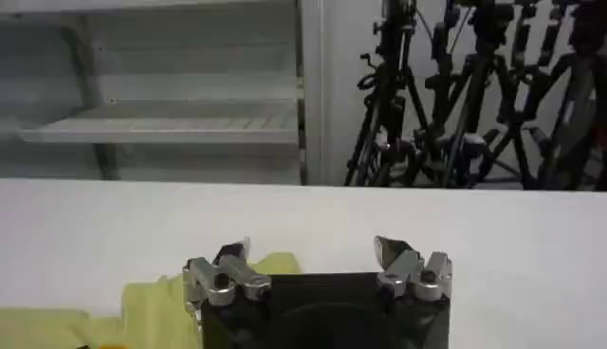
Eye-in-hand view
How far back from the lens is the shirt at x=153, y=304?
Depth: 254 mm.
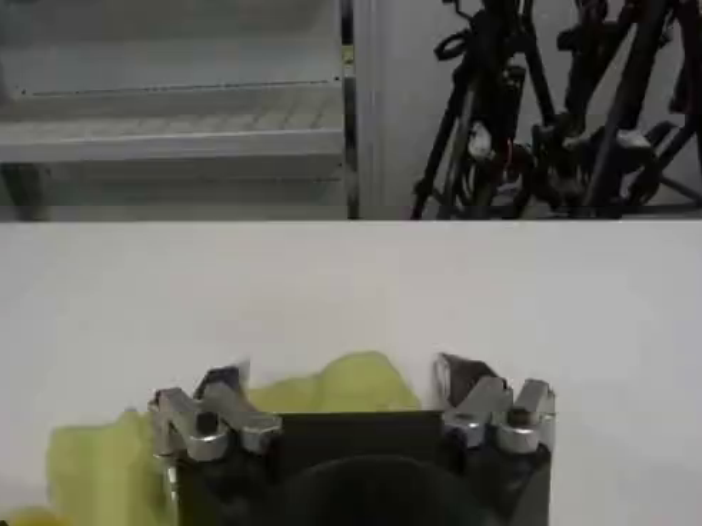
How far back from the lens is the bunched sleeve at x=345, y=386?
Depth: 221 mm.
